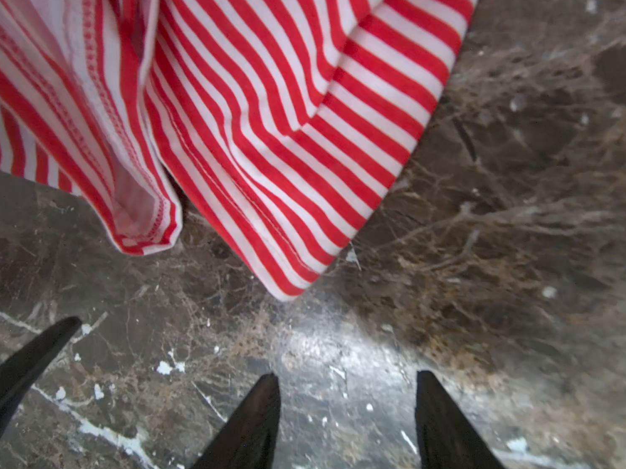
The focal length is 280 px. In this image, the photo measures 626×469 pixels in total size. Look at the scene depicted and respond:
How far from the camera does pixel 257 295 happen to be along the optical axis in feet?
0.47

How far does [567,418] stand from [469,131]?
10.5cm

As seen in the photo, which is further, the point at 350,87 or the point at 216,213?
the point at 216,213

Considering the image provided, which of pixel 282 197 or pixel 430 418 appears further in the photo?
pixel 282 197

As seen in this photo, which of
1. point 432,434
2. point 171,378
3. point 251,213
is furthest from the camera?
point 171,378

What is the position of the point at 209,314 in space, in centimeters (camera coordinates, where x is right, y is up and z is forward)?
(-5.2, -3.9, 15.6)

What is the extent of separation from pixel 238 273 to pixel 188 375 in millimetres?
67

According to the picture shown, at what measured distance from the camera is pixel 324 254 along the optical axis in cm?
10.9

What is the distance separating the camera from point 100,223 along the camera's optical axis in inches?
7.08

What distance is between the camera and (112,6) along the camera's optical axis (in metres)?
0.10

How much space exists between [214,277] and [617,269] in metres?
0.17

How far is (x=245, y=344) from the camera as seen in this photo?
0.488ft

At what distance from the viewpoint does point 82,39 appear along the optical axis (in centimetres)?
9.9

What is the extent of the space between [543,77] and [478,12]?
3.1cm

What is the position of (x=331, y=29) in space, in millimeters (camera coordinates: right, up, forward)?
(7, 63, 91)

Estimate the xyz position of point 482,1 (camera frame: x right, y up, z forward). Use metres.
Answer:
(0.058, 0.076, 0.089)

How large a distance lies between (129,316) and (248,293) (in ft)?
0.28

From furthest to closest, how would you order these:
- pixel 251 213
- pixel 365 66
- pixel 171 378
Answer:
pixel 171 378 → pixel 251 213 → pixel 365 66

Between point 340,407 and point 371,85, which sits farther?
point 340,407

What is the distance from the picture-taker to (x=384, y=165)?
10.0 centimetres

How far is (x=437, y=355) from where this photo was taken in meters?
0.11

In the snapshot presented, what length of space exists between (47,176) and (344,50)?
0.15 meters

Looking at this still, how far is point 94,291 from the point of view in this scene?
0.19 m
